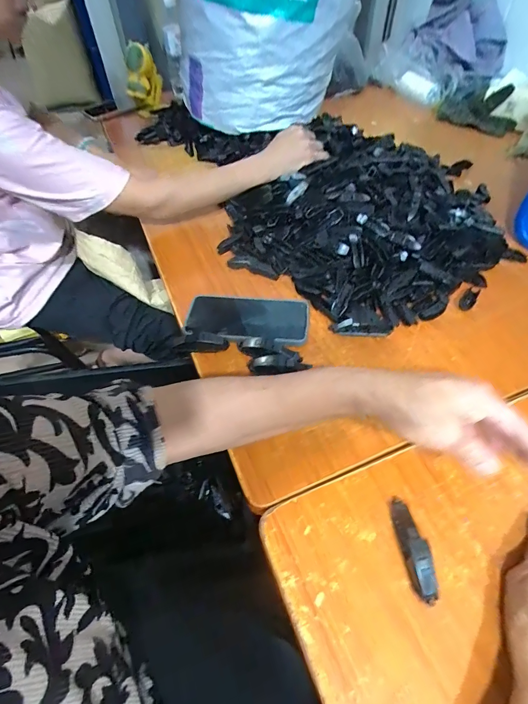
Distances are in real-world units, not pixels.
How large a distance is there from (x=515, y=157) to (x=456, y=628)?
931mm

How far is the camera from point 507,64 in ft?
3.196

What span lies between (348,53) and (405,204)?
73.4cm

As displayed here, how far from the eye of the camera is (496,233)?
2.030ft

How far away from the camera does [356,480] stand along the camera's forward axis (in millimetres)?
360

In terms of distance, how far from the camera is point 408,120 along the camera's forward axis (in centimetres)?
97.9

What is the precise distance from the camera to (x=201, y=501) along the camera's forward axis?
2.500 ft

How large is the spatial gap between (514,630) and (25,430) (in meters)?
0.369

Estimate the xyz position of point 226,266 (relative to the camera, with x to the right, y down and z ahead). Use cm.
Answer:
(-5.9, -13.6, 57.3)

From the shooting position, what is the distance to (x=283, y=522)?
33.7 cm

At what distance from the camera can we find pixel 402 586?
1.000ft

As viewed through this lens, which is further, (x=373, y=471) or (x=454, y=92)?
(x=454, y=92)

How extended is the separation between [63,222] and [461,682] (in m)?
0.812

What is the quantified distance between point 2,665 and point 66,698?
0.050 meters

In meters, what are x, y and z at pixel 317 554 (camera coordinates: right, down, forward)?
(0.047, 0.179, 0.320)

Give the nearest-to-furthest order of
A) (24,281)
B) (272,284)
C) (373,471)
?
(373,471) → (272,284) → (24,281)

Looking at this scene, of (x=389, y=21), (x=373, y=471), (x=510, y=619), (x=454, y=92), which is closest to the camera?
(x=510, y=619)

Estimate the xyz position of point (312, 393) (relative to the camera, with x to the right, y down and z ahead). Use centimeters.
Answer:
(4.1, 3.5, 30.8)

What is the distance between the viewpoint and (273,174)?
641 mm

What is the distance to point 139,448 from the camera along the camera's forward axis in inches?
11.70

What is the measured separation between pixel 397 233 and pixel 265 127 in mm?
402

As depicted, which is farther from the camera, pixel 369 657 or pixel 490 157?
pixel 490 157
